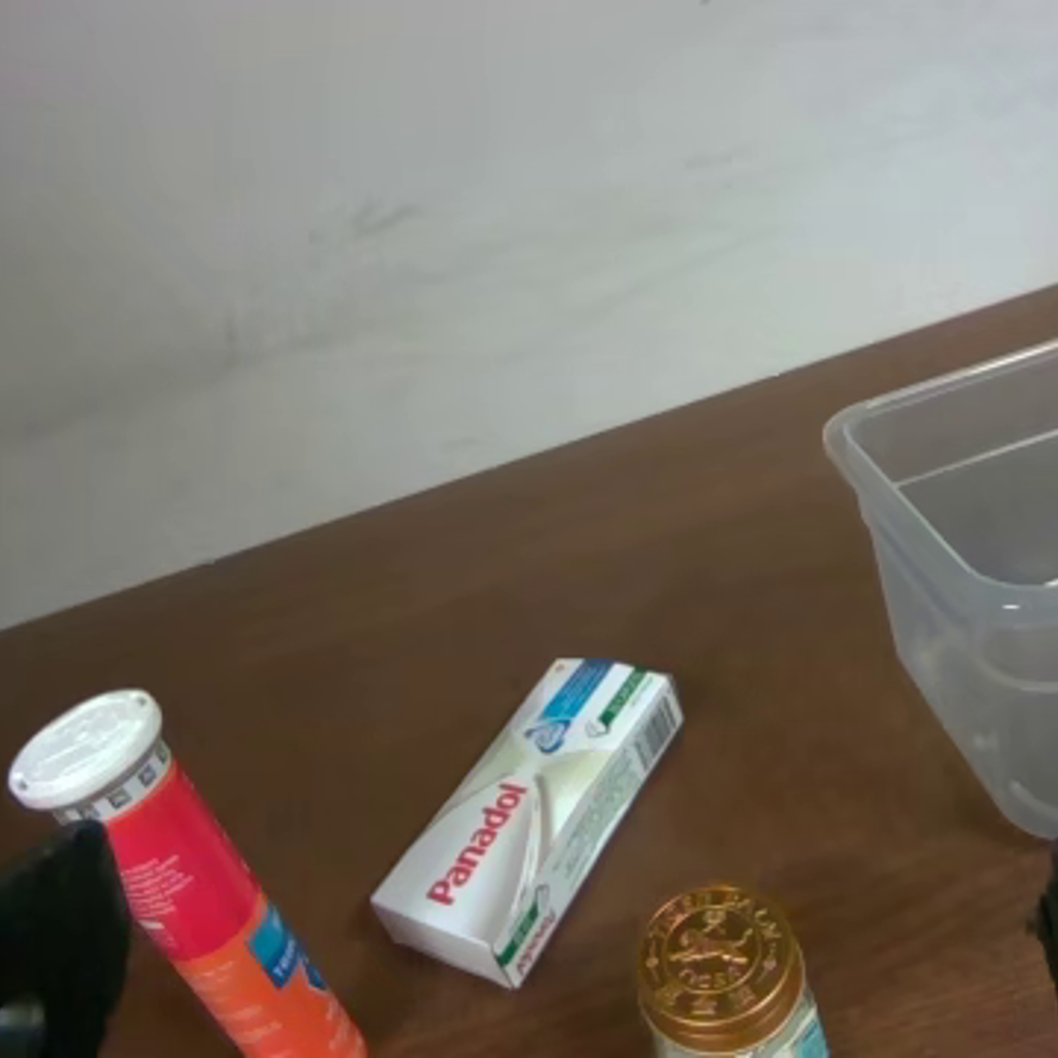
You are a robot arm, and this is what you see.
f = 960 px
**How wide is the white Panadol box at (477, 894), for grasping purposes? Give it in centimetres. Number only.**
5.2

**What's the biggest dimension of the white Panadol box at (477, 894)? Give it in centimetres. Number only.**
11.7

**Say which is more distant from the camera: the white Panadol box at (477, 894) or the small gold-capped jar at (724, 994).**
white Panadol box

**What depth would a depth sensor at the camera report for the white cap at (77, 759)? Give it in centimetres. Number only.**
19.9

